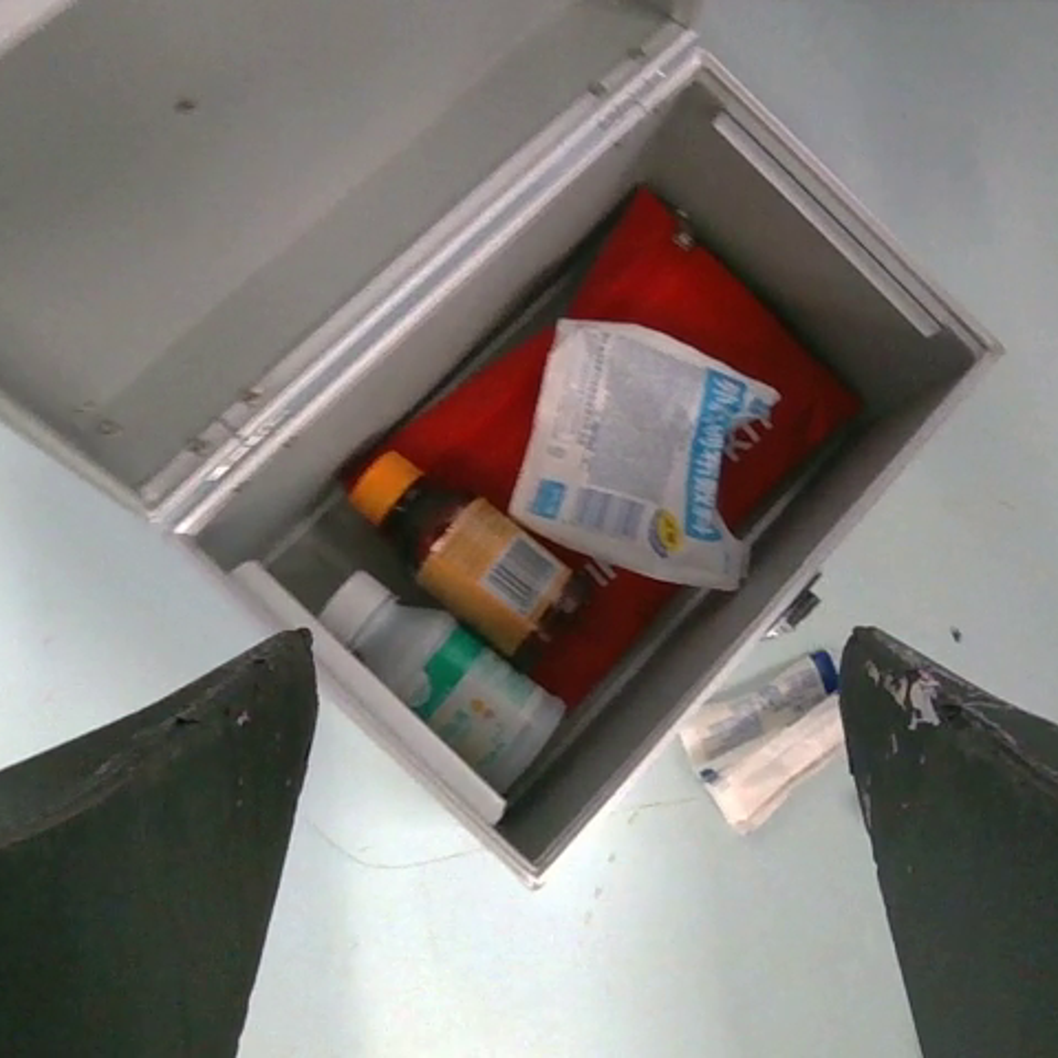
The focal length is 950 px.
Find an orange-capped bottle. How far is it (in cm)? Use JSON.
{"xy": [490, 571], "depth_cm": 36.5}
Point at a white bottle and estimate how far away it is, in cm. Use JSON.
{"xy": [483, 706], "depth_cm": 36.3}
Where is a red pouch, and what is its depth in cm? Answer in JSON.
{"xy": [657, 285], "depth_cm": 39.3}
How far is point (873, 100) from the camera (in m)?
0.49
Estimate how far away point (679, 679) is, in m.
0.34
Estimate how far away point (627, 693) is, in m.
0.40
